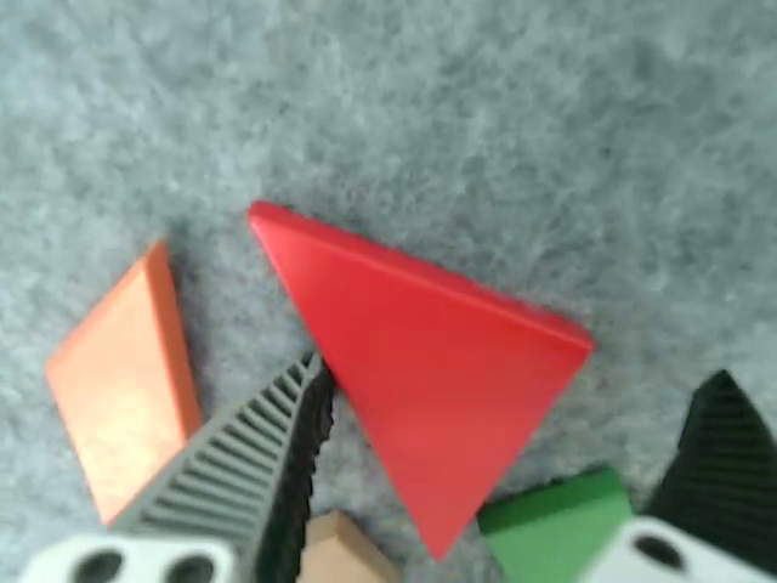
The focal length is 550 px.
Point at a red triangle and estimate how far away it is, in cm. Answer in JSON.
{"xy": [452, 369], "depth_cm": 10.6}
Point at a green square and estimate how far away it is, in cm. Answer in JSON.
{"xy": [546, 533], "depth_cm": 13.0}
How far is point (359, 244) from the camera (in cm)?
9.7
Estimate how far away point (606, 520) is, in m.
0.13
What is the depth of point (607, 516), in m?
0.13
